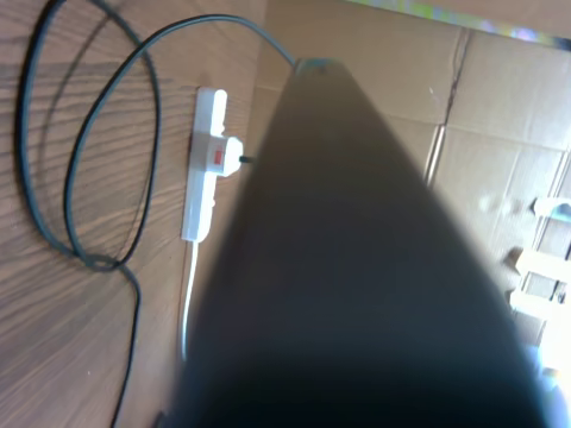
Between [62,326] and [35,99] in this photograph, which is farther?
[62,326]

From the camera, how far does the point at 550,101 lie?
33.01 inches

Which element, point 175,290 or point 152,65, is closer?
point 152,65

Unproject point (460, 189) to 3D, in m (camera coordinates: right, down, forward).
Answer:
(0.428, -0.059, 0.911)

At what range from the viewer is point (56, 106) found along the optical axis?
0.24 meters

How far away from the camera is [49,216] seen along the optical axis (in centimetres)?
25.2

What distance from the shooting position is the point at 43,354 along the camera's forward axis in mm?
275

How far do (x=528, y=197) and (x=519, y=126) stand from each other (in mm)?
176

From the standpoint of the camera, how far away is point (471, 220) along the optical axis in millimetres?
928

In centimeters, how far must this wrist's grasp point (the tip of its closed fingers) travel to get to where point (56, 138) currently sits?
22.3

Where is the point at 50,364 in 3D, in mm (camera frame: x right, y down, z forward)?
(-166, 107, 286)

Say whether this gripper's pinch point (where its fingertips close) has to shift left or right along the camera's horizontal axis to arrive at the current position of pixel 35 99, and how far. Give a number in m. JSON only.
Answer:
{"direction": "left", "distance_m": 0.143}

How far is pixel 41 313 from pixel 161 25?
0.840 ft

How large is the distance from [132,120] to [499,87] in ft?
2.70

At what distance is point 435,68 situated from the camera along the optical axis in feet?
2.78

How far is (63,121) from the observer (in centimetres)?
24.9

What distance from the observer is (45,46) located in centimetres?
22.2

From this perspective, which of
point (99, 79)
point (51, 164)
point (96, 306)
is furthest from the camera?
point (96, 306)

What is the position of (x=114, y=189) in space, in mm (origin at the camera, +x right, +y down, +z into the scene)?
(-140, -20, 330)

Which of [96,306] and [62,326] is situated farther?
[96,306]

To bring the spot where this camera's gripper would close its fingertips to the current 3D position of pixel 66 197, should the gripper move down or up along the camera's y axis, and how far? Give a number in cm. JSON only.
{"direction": "up", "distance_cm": 4.4}

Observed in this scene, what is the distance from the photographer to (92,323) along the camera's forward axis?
0.34 m

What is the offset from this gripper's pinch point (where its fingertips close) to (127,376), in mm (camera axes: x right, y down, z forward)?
(-178, 144, 340)

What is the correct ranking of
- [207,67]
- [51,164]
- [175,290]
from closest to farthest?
[51,164] → [207,67] → [175,290]

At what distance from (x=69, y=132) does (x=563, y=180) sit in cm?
102.0

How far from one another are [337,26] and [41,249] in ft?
2.56

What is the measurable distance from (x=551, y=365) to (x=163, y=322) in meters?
1.05
